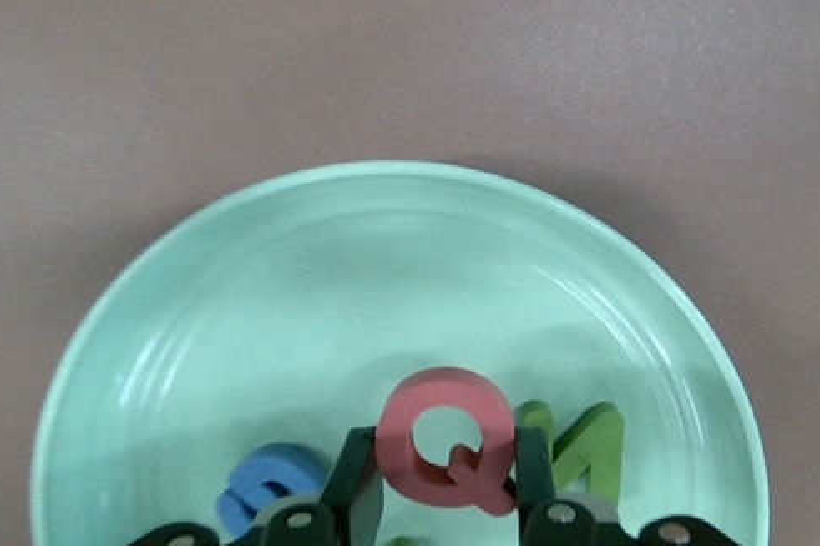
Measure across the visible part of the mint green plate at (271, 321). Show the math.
Real size ≈ 17.2 cm
Edge pixels: (54, 382), (723, 352)
Size in the image = √((723 - 54)² + (382 - 352)²) = 670 px
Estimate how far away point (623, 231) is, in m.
0.185
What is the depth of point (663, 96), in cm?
18.0
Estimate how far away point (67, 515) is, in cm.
17.7
